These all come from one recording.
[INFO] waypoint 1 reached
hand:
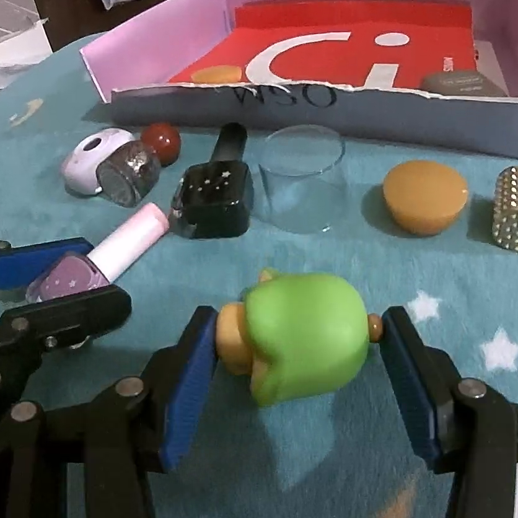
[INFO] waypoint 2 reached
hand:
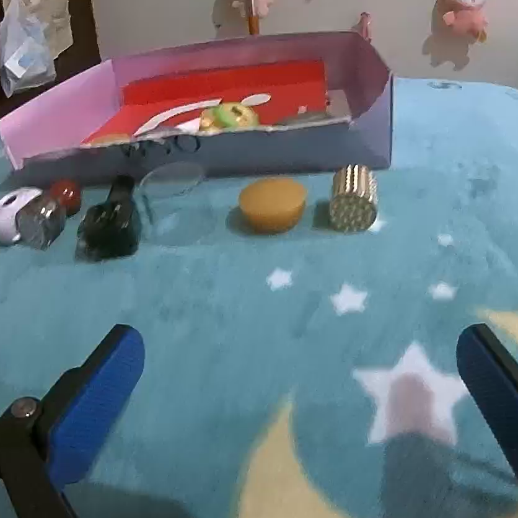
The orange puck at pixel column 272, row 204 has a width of 3.6 centimetres.
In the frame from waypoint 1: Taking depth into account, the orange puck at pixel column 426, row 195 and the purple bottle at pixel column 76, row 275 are 15.2 centimetres apart.
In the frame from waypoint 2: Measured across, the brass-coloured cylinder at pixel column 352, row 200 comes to 2.4 centimetres.
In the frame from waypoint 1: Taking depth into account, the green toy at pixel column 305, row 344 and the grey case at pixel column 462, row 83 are 18.6 centimetres apart.
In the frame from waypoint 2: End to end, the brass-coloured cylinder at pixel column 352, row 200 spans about 3.7 centimetres.
